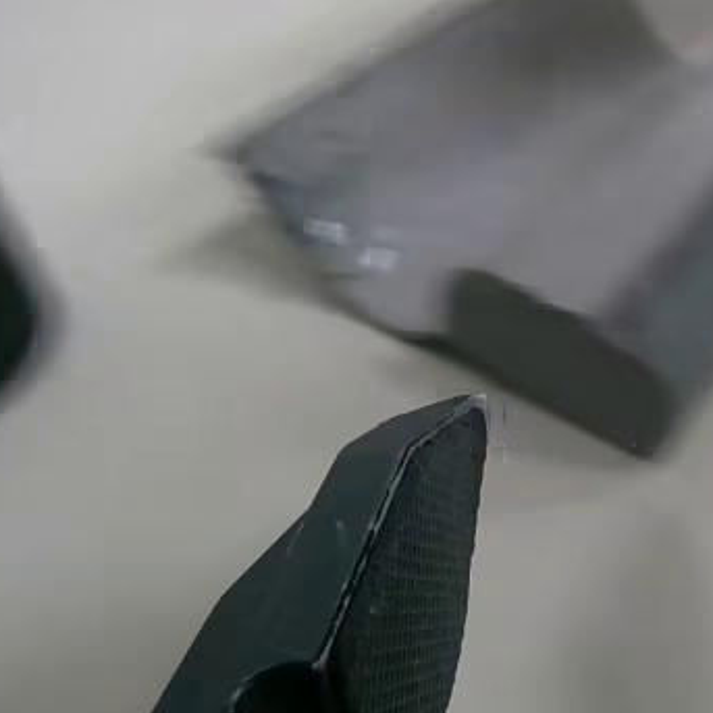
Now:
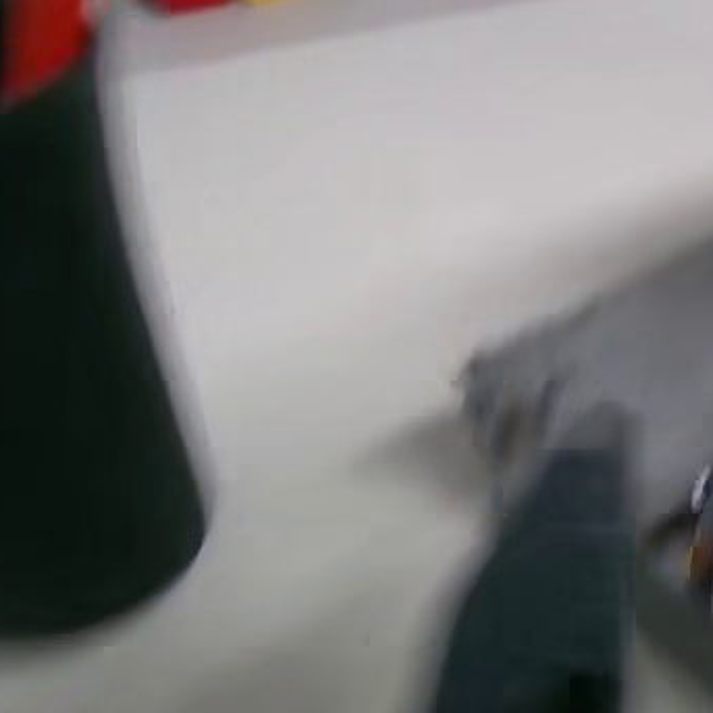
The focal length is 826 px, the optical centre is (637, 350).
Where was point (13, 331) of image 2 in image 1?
out of view
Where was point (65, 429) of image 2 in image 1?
out of view
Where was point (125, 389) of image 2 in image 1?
out of view
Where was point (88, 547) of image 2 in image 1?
out of view
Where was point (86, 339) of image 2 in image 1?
out of view
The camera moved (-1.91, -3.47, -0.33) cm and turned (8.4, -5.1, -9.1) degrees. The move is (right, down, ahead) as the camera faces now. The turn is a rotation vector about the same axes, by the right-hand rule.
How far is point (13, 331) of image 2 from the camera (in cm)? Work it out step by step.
Same point in image 1: out of view, so can't triangulate
Depth by eye ~ 12.4 cm
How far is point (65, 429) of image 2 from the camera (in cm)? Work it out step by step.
Same point in image 1: out of view, so can't triangulate
Depth by eye ~ 13.9 cm
